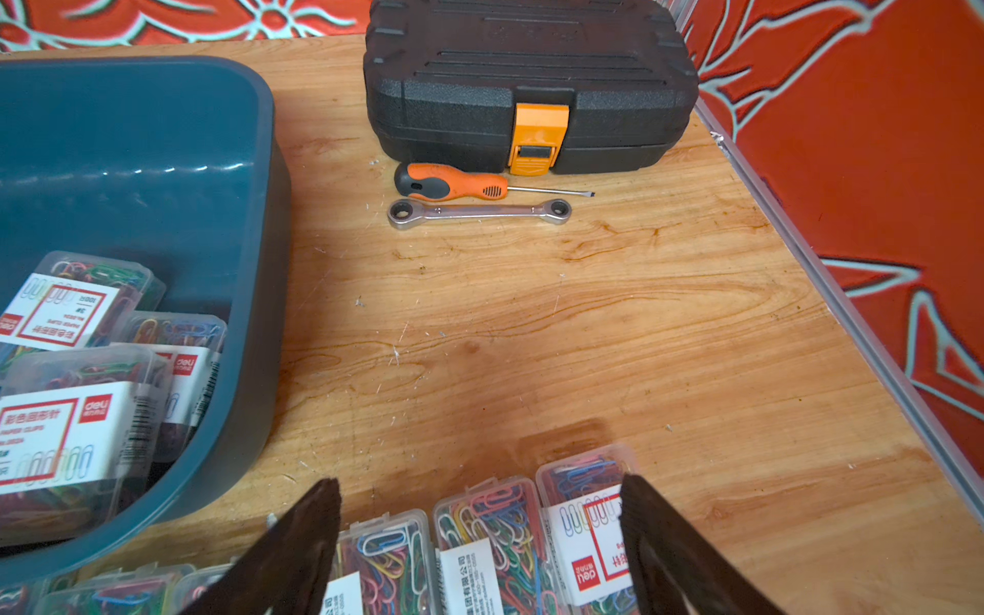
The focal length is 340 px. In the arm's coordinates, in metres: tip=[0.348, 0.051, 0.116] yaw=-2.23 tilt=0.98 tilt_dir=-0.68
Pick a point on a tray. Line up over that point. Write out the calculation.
Tray: at (255, 267)
Where the gripper would land: (478, 502)
Error right in the picture ≈ -0.099 m
Error up in the picture ≈ 0.082 m
Picture right, in the arm's axes = (cos(yaw), sin(yaw)) = (cos(-2.23), sin(-2.23)) = (-0.612, -0.790)
Picture up, in the arm's axes = (-sin(yaw), cos(yaw)) = (0.790, -0.612)
Move = error right × picture right + error up × picture up = -0.099 × (-0.612, -0.790) + 0.082 × (0.790, -0.612) = (0.125, 0.028) m
Target = tip + move = (0.348, 0.051) + (0.125, 0.028) = (0.473, 0.079) m
Length of the move = √(0.125² + 0.028²) = 0.128 m
Already lined up (within 0.02 m)? 0.128 ≥ 0.02, so no
